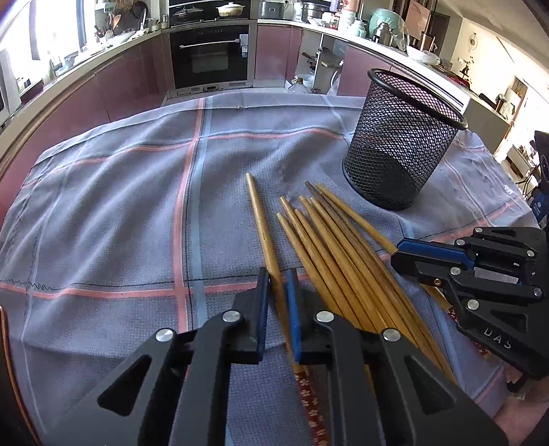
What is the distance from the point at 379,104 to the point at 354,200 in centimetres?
7.8

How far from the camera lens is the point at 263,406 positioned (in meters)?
0.084

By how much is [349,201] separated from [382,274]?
0.065m

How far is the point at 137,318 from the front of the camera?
0.332 feet

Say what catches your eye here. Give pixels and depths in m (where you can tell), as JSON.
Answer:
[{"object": "table", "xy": [97, 203], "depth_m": 0.142}, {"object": "outermost chopstick", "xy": [264, 232], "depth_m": 0.143}, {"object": "mesh basket", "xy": [401, 143]}]

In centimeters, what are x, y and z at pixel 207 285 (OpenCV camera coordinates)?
(-4.0, 3.7, 12.0)

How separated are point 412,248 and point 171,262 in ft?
0.511

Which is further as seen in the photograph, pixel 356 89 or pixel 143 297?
pixel 356 89

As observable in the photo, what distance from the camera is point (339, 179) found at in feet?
0.599

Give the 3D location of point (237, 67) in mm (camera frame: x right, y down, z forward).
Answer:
(-370, -1537, 1735)

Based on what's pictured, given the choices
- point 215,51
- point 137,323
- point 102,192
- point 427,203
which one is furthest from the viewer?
point 215,51

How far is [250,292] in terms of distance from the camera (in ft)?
0.332

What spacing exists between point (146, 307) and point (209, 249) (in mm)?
56

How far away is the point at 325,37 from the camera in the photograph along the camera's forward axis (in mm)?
1094

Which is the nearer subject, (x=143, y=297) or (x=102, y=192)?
(x=143, y=297)

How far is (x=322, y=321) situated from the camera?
0.077 meters

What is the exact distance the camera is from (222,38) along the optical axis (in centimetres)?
142.5

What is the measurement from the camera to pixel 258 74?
185.3 cm
